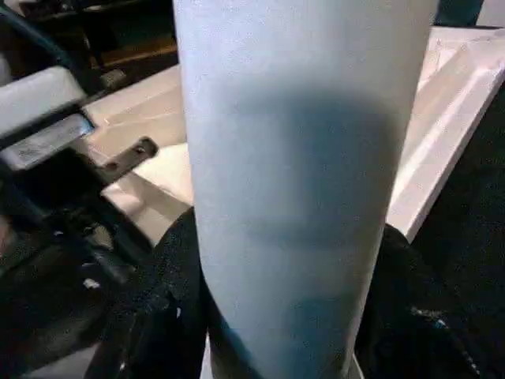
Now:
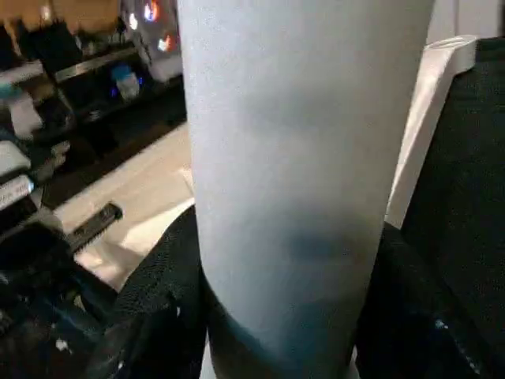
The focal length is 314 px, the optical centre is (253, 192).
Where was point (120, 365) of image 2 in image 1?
on the gripper
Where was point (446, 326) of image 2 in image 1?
on the gripper
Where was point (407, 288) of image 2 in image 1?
on the gripper
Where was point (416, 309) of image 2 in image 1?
on the gripper
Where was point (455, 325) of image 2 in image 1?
on the gripper
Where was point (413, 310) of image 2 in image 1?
on the gripper
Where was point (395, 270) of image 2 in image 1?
on the gripper
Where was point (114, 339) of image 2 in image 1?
on the gripper
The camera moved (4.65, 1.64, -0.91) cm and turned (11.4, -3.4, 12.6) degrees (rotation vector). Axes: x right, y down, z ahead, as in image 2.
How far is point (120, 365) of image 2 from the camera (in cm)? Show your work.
In image 1: it moves with the camera, so can't triangulate
Depth ≈ 5.5 cm
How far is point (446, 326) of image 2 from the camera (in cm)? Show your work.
In image 1: it moves with the camera, so can't triangulate
Depth ≈ 6.0 cm
